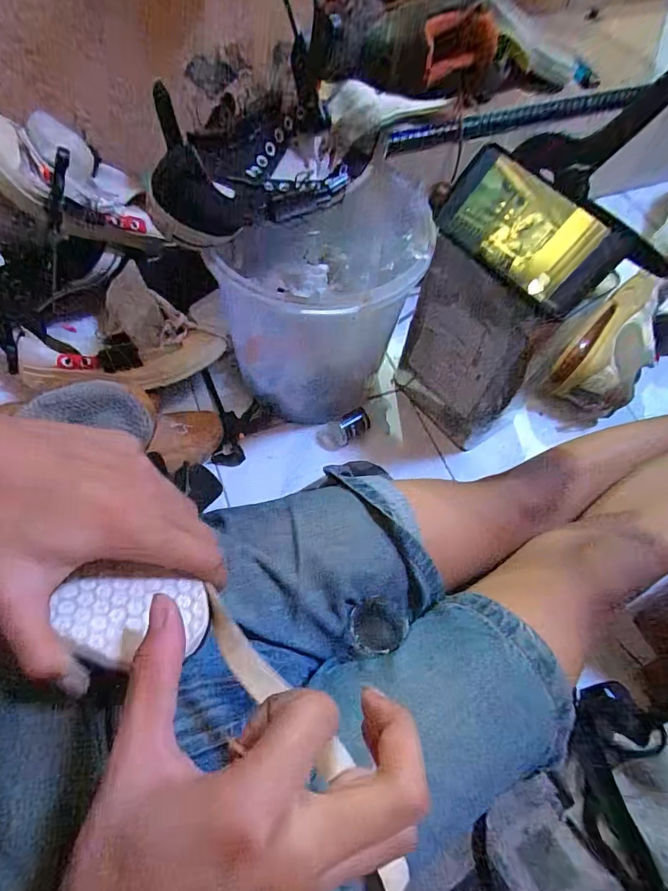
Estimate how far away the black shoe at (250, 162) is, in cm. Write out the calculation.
Edge pixels: (156, 164), (371, 164)
Physical size across the view ≈ 21.4 cm
Apparent size = 371 - 156 = 215 px
Focal length ≈ 450 px
Distance from the camera = focal length * physical size / apparent size = 450 * 21.4 / 215 = 44.8 cm
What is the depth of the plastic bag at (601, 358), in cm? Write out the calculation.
Edge pixels: (645, 272), (559, 420)
Physical size across the view ≈ 23.8 cm
Apparent size = sqrt((645 - 559)^2 + (420 - 272)^2) = 171 px
Distance from the camera = focal length * physical size / apparent size = 450 * 23.8 / 171 = 62.6 cm
